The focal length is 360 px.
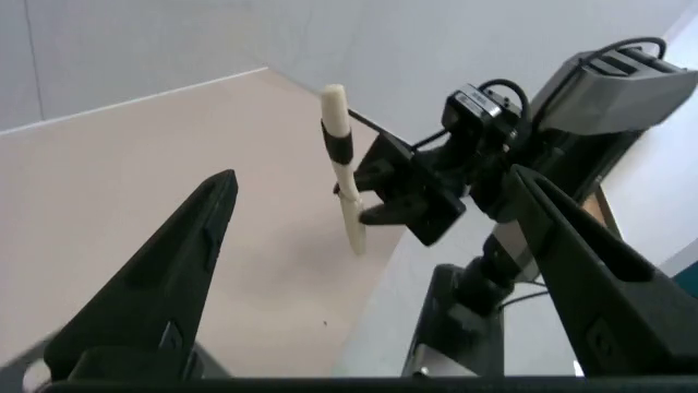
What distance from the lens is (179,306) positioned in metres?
0.085

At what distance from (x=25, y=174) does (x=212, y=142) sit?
304 mm

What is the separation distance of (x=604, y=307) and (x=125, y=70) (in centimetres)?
83.9

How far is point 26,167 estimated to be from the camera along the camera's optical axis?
513 mm

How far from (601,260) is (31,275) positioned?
53.5 centimetres

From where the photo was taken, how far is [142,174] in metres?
0.591

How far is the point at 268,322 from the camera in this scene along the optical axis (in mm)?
480

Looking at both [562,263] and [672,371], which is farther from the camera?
[562,263]

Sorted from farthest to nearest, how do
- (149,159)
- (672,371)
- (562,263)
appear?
(149,159), (562,263), (672,371)

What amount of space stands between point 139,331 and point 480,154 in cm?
33.6

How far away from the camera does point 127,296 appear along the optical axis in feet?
0.251

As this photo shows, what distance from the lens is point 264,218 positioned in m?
0.625

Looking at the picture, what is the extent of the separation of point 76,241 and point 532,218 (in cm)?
53.6

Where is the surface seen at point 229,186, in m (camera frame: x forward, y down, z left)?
(0.121, -0.006, 0.040)

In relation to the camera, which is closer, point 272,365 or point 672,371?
point 672,371

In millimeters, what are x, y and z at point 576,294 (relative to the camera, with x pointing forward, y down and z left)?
(92, 23, -59)

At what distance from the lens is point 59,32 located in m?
0.552

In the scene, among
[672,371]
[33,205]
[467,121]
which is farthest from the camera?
[33,205]

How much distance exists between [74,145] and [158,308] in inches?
25.90

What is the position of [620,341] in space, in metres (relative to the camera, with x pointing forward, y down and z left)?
(0.077, 0.029, -0.059)

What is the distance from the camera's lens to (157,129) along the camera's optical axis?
69.6 cm

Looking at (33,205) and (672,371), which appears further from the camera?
(33,205)

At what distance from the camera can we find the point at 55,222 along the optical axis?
467mm
